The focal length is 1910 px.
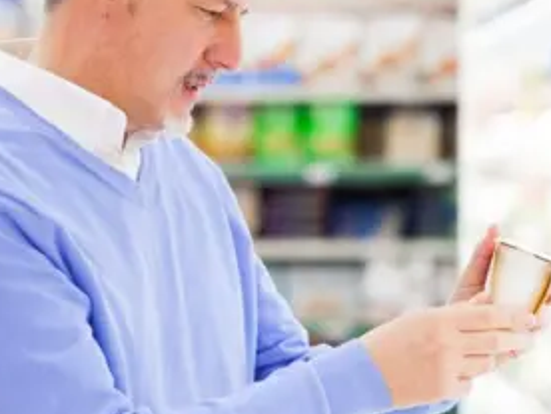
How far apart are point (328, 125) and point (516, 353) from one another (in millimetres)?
4794

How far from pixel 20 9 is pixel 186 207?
456 cm

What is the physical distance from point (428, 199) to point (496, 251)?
4821 millimetres

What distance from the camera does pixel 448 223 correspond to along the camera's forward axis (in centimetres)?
697

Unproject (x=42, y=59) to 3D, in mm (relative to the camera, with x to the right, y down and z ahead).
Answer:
(-262, -166, 2165)

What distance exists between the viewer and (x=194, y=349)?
222 centimetres

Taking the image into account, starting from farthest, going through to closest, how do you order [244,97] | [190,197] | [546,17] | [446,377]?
[244,97]
[546,17]
[190,197]
[446,377]

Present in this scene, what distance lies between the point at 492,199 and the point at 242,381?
3.57m

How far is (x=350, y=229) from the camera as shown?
22.9ft

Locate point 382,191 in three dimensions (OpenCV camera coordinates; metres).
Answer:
(0.40, -0.06, 7.10)

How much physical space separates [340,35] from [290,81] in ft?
0.81

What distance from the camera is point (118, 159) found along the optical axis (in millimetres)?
2157

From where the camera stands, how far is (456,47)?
6870 millimetres

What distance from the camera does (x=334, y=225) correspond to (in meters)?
7.02

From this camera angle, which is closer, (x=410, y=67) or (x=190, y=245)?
(x=190, y=245)

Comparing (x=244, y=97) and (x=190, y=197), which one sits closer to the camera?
(x=190, y=197)

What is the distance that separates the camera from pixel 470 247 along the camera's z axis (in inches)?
240

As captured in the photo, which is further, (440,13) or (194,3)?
(440,13)

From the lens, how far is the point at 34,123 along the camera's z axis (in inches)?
83.8

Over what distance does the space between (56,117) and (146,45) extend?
0.14 meters

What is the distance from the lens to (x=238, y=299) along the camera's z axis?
233 centimetres

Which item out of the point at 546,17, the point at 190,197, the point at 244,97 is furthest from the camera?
the point at 244,97

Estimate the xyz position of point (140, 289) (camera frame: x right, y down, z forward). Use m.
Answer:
(-0.15, 0.09, 2.11)
